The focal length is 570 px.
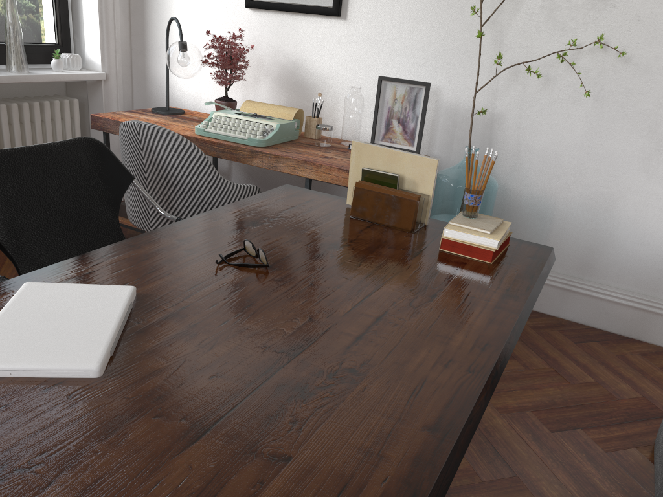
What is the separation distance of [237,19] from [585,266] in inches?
97.5

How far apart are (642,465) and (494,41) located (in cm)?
203

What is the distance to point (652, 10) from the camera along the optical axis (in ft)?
8.33

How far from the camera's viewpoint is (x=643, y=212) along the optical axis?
279 cm

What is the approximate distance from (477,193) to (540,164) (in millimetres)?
1410

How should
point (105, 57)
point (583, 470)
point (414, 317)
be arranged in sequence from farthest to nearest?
point (105, 57), point (583, 470), point (414, 317)

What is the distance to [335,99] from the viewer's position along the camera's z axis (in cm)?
337

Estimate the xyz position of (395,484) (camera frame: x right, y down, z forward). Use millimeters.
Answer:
(89, 311, 799)

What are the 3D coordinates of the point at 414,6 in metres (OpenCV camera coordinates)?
(0.43, -1.33, 3.00)

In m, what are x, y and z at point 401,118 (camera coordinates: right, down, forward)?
(0.37, -0.75, 3.02)

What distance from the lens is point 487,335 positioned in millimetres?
1232

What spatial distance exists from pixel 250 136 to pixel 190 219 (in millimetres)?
1229

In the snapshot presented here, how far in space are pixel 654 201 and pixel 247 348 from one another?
2428mm

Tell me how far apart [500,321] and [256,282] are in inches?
22.5

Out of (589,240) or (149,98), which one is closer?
(589,240)

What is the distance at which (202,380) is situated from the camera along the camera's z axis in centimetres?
98

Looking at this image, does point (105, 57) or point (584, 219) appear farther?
point (105, 57)

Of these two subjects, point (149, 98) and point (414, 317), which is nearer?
point (414, 317)

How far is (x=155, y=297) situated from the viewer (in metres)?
1.25

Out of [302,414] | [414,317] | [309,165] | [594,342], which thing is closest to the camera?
[302,414]

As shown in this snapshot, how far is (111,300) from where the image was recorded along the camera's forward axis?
1172 millimetres

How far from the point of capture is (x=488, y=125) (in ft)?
9.87

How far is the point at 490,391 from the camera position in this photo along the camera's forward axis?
3.54ft
